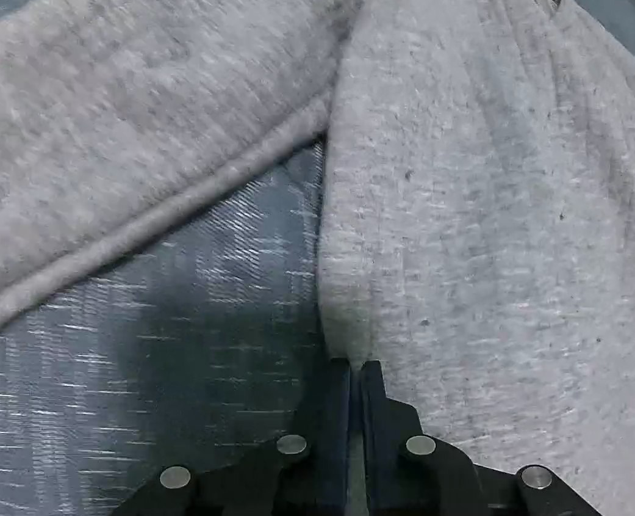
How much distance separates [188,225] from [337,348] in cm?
6.6

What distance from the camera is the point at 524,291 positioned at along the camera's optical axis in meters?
0.141

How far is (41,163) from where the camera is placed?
9.7 cm

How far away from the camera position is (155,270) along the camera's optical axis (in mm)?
117

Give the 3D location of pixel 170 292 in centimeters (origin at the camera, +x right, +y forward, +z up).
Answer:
(-4.9, 11.7, -1.1)

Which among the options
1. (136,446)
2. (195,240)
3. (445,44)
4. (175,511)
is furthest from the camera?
(445,44)

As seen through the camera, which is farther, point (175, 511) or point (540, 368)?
point (540, 368)

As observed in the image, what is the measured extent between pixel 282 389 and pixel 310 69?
0.400ft

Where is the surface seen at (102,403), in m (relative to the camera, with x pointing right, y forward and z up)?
(-0.070, 0.099, -0.045)

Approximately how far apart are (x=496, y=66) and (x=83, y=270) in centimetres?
21.8

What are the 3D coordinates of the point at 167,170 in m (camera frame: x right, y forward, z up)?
(-0.049, 0.114, 0.029)

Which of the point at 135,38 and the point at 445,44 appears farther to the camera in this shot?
the point at 445,44

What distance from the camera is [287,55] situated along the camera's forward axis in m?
0.133

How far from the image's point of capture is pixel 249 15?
0.436 feet

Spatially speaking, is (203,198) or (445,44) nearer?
(203,198)

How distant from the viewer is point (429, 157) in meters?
0.142

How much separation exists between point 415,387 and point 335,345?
32mm

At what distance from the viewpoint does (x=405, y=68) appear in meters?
0.145

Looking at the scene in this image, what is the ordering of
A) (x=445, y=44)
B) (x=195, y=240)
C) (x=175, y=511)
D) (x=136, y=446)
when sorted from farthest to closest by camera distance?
1. (x=445, y=44)
2. (x=195, y=240)
3. (x=136, y=446)
4. (x=175, y=511)

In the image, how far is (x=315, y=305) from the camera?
0.431 ft

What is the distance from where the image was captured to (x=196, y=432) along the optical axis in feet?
0.355

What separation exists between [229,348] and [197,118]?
7.8 centimetres

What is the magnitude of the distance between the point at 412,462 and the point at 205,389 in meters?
0.072
